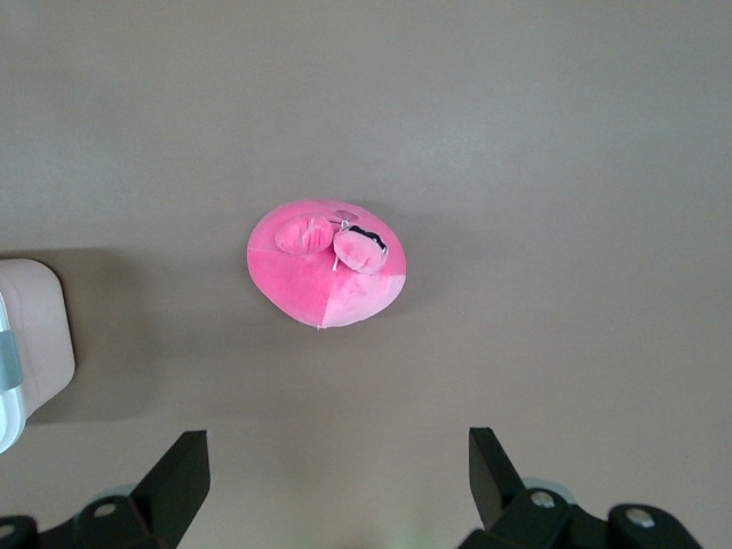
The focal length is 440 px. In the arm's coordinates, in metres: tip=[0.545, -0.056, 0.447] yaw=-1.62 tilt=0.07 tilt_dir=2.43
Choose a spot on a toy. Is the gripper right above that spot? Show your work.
Toy: at (326, 260)
Where the gripper would land: (367, 284)
Gap right in the picture ≈ -0.041 m
Gap up in the picture ≈ 0.027 m
Picture right, in the arm's axes = (cos(yaw), sin(yaw)) = (cos(-1.62), sin(-1.62)) = (-0.049, -0.999)
Picture up, in the arm's axes = (-sin(yaw), cos(yaw)) = (0.999, -0.049)
Move = gap right × picture right + gap up × picture up = -0.041 × (-0.049, -0.999) + 0.027 × (0.999, -0.049) = (0.029, 0.040) m
New position = tip + move = (0.545, -0.056) + (0.029, 0.040) = (0.574, -0.016) m
Distance to move = √(0.029² + 0.040²) = 0.049 m
Lined up (within 0.02 m)? 0.049 ≥ 0.02, so no
